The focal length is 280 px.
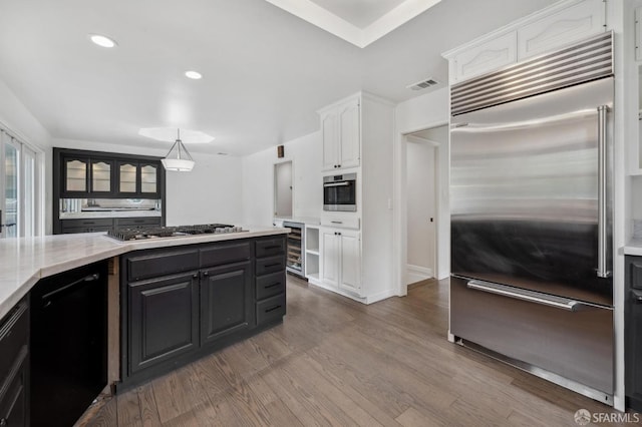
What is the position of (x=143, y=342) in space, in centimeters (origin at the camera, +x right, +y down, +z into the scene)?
(-114, 83, 182)

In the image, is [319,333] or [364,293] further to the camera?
[364,293]

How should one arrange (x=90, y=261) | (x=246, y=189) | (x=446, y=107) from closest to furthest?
(x=90, y=261)
(x=446, y=107)
(x=246, y=189)

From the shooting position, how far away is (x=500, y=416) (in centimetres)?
156

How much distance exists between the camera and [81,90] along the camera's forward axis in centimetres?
308

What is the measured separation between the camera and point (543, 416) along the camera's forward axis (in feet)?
5.12

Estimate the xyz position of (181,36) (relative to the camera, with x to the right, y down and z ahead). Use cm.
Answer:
(-105, -133, 211)

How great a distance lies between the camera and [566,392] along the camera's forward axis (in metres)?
1.76

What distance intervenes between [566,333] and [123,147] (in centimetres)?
725

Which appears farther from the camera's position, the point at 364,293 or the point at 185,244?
the point at 364,293

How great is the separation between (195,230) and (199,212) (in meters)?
4.77

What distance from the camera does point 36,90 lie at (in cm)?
307

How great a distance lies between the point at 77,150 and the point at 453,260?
649cm

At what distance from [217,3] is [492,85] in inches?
77.9

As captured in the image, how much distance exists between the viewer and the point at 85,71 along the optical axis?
104 inches

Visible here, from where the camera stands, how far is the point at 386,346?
2.34 m

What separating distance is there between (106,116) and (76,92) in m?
0.89

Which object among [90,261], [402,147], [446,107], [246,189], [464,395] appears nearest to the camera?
[90,261]

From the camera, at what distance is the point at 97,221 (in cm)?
542

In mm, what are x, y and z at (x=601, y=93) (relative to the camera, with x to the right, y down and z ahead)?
(1615, -690, 1622)

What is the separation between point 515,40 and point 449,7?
57 cm

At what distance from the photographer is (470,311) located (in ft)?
7.32
